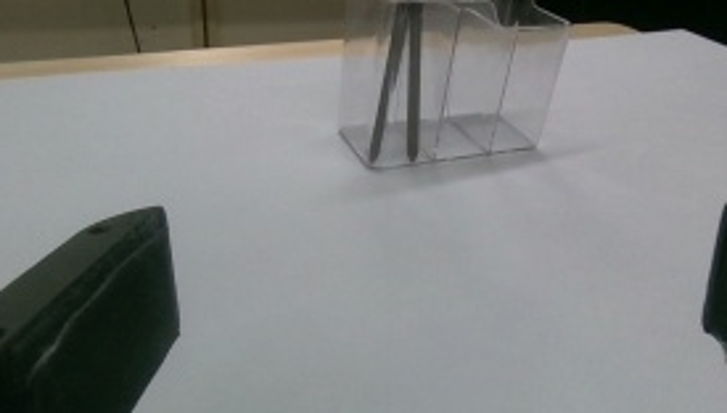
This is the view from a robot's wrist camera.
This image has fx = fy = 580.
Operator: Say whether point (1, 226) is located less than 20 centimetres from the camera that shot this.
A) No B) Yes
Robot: A) No
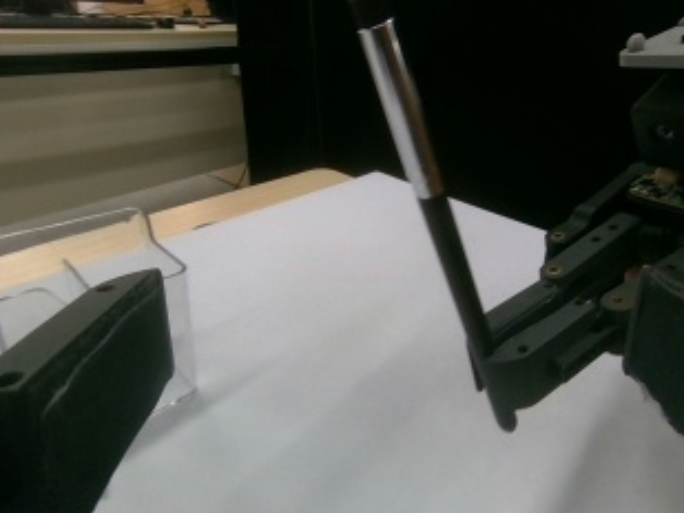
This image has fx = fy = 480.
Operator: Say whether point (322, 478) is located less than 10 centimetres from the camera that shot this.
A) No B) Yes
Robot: A) No
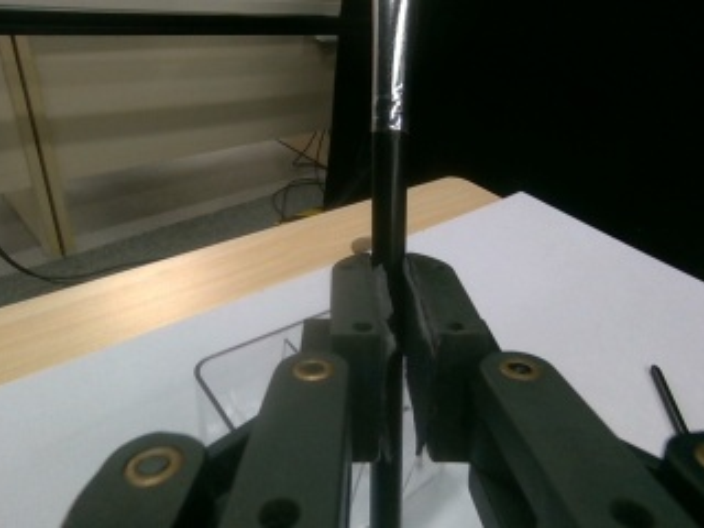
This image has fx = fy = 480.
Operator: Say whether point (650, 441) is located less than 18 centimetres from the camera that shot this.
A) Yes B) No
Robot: B) No
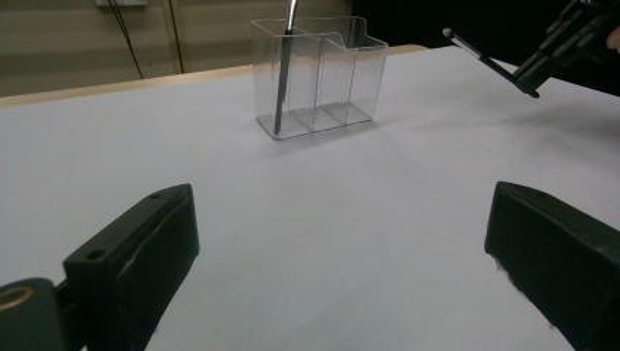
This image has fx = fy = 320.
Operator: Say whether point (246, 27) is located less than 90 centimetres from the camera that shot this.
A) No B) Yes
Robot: A) No
